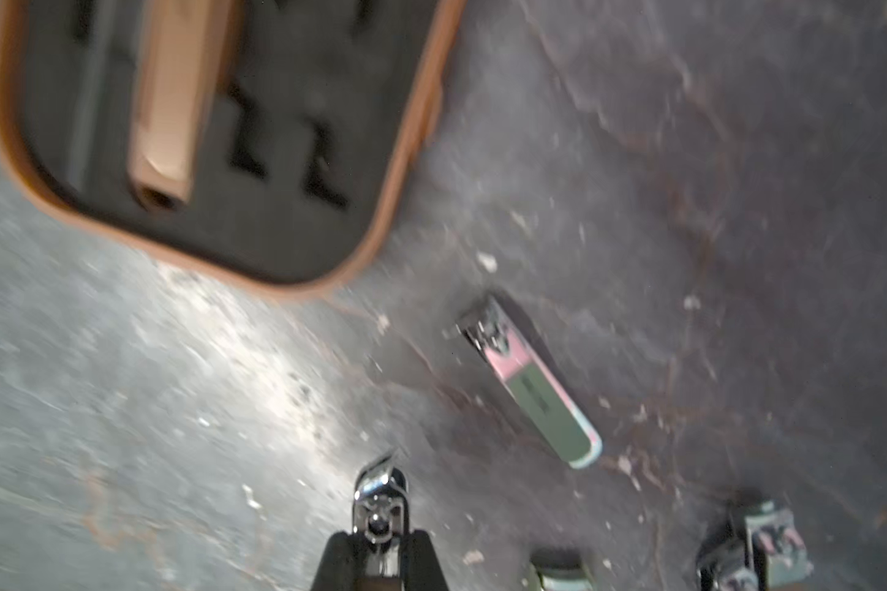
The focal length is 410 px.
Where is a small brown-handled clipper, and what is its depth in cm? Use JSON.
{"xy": [193, 4], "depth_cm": 10.1}
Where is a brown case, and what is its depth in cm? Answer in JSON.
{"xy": [2, 106], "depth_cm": 10.5}
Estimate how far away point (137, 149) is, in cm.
10.9
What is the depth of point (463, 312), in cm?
12.3
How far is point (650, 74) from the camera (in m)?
0.11
